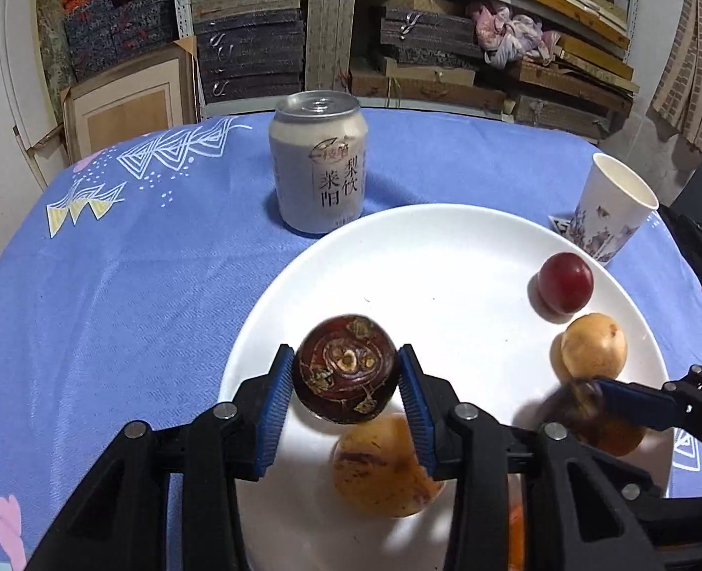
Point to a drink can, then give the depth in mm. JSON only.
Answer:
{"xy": [319, 168], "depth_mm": 173}

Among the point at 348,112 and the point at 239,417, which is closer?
the point at 239,417

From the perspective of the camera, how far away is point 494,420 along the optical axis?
7.1cm

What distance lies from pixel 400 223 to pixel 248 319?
0.103 metres

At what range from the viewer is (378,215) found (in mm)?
175

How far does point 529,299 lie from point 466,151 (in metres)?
0.197

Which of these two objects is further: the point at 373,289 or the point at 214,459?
the point at 373,289

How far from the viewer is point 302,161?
17.0 cm

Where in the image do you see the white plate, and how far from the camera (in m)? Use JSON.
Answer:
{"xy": [424, 258], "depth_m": 0.183}

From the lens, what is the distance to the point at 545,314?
0.172 metres

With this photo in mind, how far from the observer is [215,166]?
26.7 centimetres

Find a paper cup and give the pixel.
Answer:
(609, 213)

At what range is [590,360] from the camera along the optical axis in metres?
0.124

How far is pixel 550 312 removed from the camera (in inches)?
6.79

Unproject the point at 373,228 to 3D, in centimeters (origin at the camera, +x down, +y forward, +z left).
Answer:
(-3.2, 17.3, -1.3)

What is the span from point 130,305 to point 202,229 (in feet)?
0.268

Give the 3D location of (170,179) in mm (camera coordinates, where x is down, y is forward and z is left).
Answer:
(-107, 261, 183)

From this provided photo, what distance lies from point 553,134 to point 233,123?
47.4 cm

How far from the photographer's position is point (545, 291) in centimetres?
16.5

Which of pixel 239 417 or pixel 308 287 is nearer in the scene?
pixel 239 417
